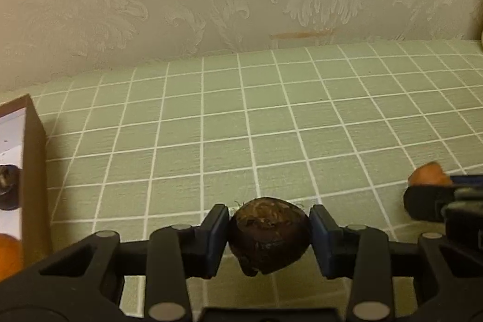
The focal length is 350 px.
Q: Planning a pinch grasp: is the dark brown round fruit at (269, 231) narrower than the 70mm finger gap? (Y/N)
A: Y.
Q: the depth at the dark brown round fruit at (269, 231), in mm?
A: About 131mm.
